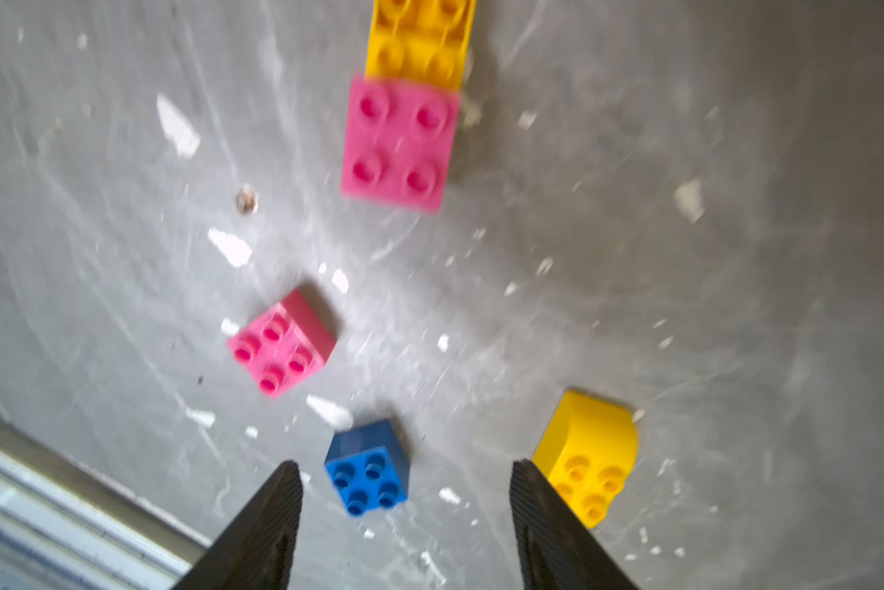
Input: If the arm picks up the yellow brick near [586, 451] and sets it down on the pink square brick near [400, 115], is its sideways motion in the image leftward?
a. no
b. yes
Output: b
Input: Suppose a cable pulls the pink square brick near [400, 115] and the yellow brick near [586, 451] toward the lens at the same speed. Does the yellow brick near [586, 451] arrive first?
a. yes
b. no
Output: b
Input: Treating the image as a 2D array with row 0 at the bottom, is the pink square brick near [400, 115] in a higher-numbered row than the blue lego brick near [366, 464]?
a. no
b. yes
Output: b
Input: Which way, right or left in the camera view, would the yellow brick near [586, 451] need to slide to close the horizontal gap with the blue lego brick near [366, 464]?
a. left
b. right
Output: a
Input: If the blue lego brick near [366, 464] and the pink square brick near [400, 115] were slid sideways until both sat on one line of sight from the camera, which would block the view of the other, the blue lego brick near [366, 464] or the pink square brick near [400, 115]?
a. the pink square brick
b. the blue lego brick
Output: a
